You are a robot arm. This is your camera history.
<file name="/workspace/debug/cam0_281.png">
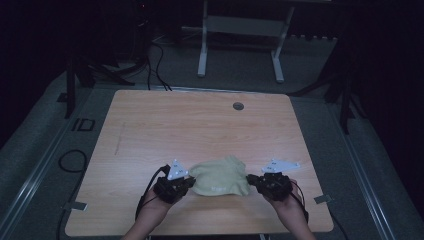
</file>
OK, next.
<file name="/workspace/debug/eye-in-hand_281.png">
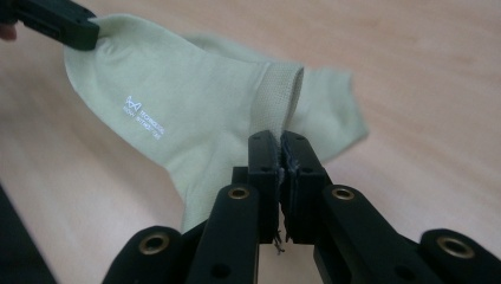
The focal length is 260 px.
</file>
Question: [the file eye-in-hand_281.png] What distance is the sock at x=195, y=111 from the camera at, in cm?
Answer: Around 16.2 cm.

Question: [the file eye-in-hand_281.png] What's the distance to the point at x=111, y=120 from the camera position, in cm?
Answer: Around 16.9 cm.

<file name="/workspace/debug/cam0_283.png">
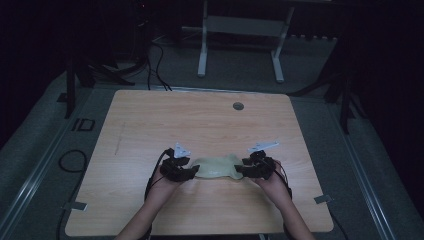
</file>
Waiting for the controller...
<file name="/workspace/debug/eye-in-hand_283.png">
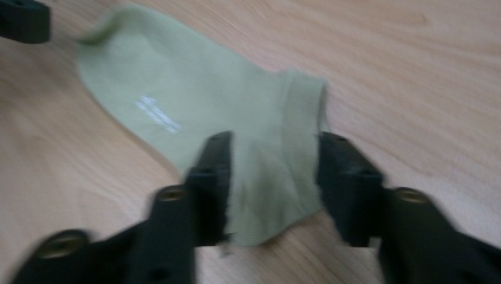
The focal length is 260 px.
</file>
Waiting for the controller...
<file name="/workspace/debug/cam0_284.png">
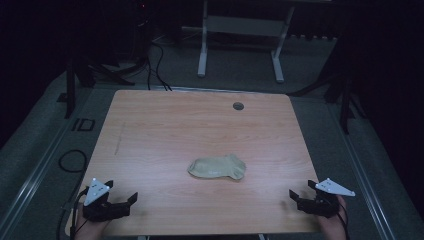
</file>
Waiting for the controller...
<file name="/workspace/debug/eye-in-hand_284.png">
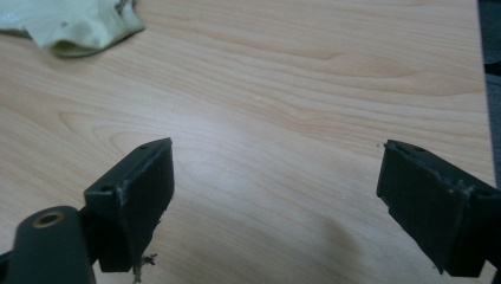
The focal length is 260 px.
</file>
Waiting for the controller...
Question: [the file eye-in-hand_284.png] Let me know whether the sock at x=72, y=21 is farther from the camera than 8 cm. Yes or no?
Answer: yes

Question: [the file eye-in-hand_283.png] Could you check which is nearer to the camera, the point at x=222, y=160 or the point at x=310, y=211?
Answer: The point at x=222, y=160 is nearer.

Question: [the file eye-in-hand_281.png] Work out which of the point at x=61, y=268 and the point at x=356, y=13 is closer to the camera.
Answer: The point at x=61, y=268 is in front.

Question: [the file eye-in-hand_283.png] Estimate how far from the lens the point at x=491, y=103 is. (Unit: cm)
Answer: It's 14.2 cm away.

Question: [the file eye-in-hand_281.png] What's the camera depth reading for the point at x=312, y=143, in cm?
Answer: I'd say 20.9 cm.

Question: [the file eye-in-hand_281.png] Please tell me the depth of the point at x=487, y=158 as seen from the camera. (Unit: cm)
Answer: I'd say 19.0 cm.

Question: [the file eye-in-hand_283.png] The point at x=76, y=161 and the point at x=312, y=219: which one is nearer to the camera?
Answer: The point at x=312, y=219, I think.

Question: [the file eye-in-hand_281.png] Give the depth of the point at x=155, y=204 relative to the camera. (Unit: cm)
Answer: 19.2 cm, roughly.

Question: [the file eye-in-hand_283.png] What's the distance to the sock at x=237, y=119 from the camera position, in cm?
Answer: I'd estimate 15.6 cm.

